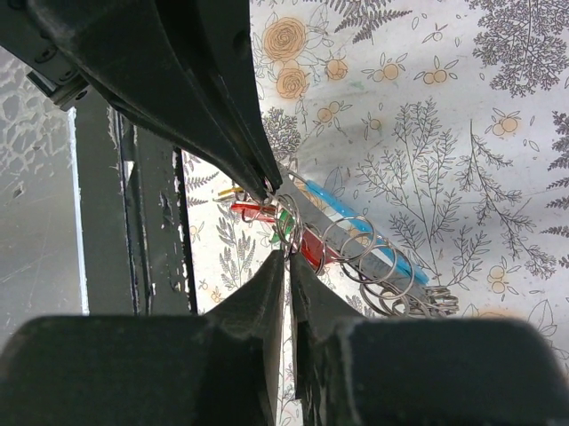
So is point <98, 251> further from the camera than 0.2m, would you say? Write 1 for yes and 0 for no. 1
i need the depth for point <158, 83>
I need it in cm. Roughly 9.7cm.
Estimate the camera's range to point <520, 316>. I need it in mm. Roughly 238mm from the viewpoint.
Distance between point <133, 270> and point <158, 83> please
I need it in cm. I get 28.1cm.
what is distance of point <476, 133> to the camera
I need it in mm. The depth is 252mm.
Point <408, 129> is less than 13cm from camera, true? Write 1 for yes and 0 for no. 0
